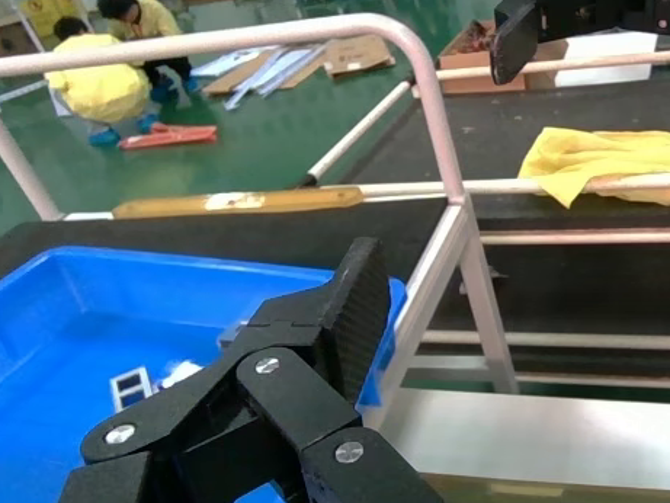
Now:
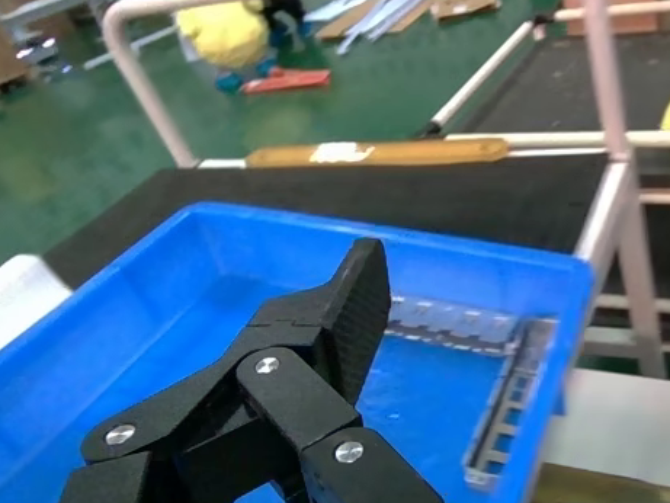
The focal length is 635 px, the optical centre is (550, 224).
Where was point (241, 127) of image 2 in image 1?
[119, 183]
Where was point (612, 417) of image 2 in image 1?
[456, 429]
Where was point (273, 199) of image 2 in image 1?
[138, 246]
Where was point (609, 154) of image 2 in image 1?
[448, 198]
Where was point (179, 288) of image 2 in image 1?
[37, 325]
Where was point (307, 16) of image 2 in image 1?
[194, 71]
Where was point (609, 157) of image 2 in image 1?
[448, 201]
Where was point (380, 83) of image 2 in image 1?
[270, 138]
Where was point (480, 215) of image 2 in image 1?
[331, 253]
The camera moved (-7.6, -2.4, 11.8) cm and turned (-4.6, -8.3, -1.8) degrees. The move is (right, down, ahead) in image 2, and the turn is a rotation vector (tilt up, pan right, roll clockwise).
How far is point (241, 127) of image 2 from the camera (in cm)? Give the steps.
Same point in image 1: (119, 183)
Lens distortion: small
With the camera's turn undone = (119, 183) rotated by (4.6, 8.3, 1.8) degrees = (241, 126)
Parallax in y = 126 − 127 = -1 px, too small to triangulate
Depth ≈ 355.0 cm
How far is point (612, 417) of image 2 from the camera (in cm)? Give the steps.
Same point in image 1: (456, 429)
Lens distortion: small
With the camera's turn undone = (456, 429) rotated by (4.6, 8.3, 1.8) degrees = (544, 370)
Parallax in x = 544 − 612 = -68 px
Pixels from centre = 544 − 550 = -6 px
Depth = (focal length × move right − pixels from centre × move ahead) / parallax = (635 × (-7.6) − (-6) × 11.8) / (-68) = (-4826 − (-70.8)) / (-68) = -4755.2 / (-68) = 69.9 cm
